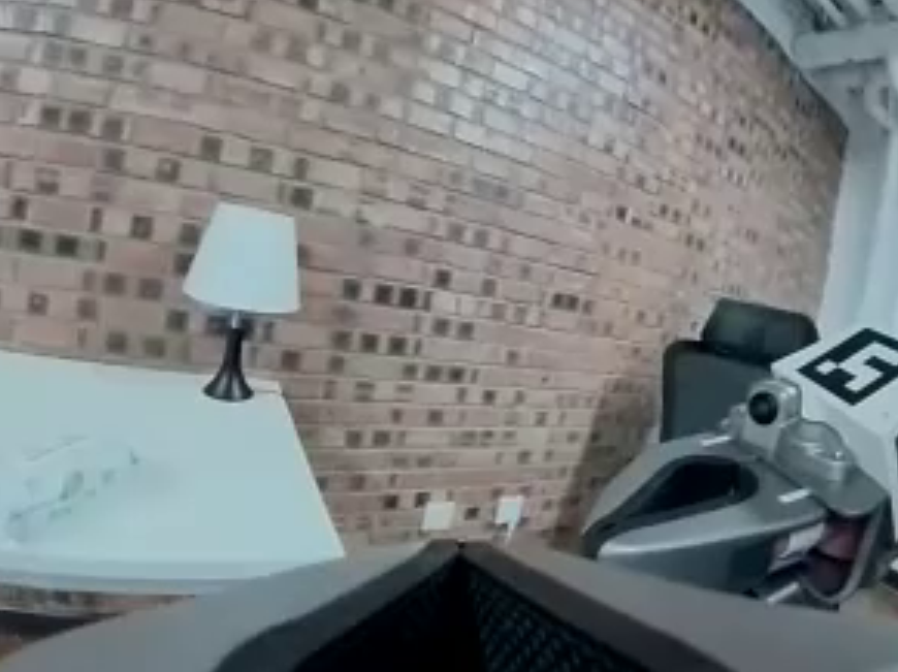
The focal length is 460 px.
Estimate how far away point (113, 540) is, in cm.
39.7
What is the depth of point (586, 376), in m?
1.431
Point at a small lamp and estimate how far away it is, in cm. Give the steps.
Position in the image: (246, 258)
Endpoints: (202, 303), (298, 303)
Size in pixels = 298 - 202 = 96 px
True size ~ 16.7 cm
Depth = focal length * true size / size in pixels = 460 * 16.7 / 96 = 80.0 cm
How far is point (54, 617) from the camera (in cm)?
81.8
